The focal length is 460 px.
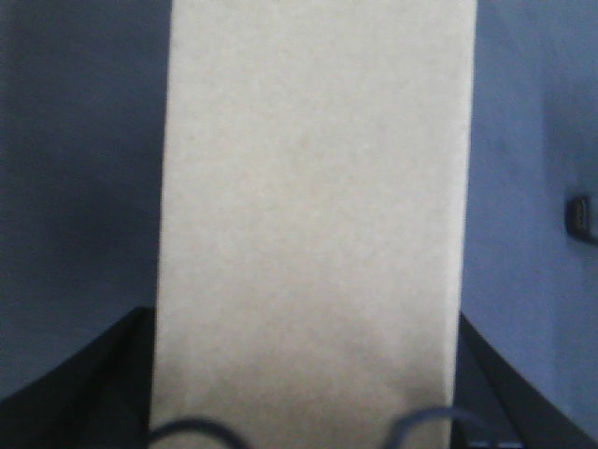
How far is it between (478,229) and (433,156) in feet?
1.15

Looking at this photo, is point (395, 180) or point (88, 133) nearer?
point (395, 180)

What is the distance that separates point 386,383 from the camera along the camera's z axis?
7.5 cm

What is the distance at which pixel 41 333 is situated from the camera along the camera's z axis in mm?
237

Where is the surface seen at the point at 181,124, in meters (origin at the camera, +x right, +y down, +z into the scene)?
(-0.019, -0.014, 0.082)

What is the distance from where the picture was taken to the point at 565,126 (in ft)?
1.54

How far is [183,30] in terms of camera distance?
0.269 ft

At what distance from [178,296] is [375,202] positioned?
37mm

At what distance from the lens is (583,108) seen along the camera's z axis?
19.22 inches

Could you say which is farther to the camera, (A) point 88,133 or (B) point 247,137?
(A) point 88,133

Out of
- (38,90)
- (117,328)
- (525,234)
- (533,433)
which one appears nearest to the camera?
(533,433)

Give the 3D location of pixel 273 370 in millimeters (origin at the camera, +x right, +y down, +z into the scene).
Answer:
(-2, 28, 77)

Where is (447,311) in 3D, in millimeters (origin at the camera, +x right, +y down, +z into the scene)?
(26, 18, 77)

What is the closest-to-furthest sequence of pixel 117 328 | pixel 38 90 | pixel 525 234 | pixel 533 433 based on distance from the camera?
pixel 533 433 < pixel 117 328 < pixel 38 90 < pixel 525 234

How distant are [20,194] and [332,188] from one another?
0.22 metres

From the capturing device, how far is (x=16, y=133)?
24.1 centimetres

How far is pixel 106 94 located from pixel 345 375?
23.7 centimetres

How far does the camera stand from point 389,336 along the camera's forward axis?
7.6 cm

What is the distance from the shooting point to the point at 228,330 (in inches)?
3.07

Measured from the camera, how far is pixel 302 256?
79 millimetres

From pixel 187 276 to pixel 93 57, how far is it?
22.7cm

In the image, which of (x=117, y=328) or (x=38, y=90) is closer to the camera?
(x=117, y=328)

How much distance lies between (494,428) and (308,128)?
0.05 metres
